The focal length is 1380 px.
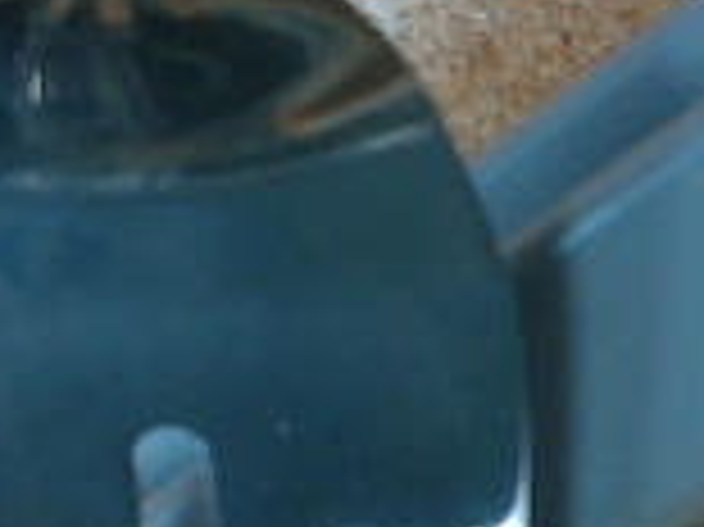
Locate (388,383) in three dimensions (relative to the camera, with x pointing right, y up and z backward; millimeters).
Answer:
(2, -7, -82)

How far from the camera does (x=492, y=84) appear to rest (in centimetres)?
15.4

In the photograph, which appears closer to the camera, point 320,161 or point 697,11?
point 320,161

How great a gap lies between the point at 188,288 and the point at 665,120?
2.41 inches

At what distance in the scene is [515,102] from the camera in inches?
6.05

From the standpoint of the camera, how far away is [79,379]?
0.080 m

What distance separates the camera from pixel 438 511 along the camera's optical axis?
0.084 m

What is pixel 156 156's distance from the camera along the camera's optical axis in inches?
3.09

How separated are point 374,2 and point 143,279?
3.25 inches

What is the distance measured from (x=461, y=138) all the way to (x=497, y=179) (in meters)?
0.026

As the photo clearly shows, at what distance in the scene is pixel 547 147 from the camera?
129mm

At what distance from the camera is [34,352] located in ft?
0.261

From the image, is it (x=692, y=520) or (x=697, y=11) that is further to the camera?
(x=697, y=11)

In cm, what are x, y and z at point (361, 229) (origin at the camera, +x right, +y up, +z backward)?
(0.1, 0.2, -8.0)

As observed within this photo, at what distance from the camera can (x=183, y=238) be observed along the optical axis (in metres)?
0.079

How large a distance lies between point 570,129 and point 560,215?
0.039 m

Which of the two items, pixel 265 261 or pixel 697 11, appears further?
pixel 697 11

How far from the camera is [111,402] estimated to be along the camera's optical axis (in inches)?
3.18

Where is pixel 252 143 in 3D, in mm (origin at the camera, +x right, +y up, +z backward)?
(-6, 7, -79)

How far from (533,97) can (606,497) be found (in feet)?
0.226
